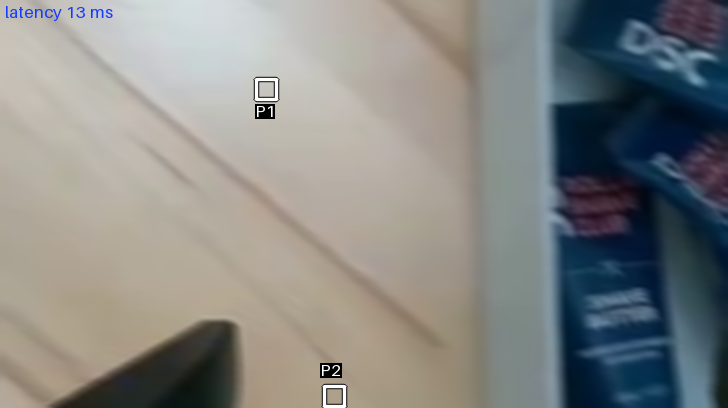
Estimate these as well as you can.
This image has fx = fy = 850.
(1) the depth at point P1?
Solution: 21.8 cm
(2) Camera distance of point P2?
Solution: 21.7 cm
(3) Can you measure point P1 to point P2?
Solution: 8.0 cm
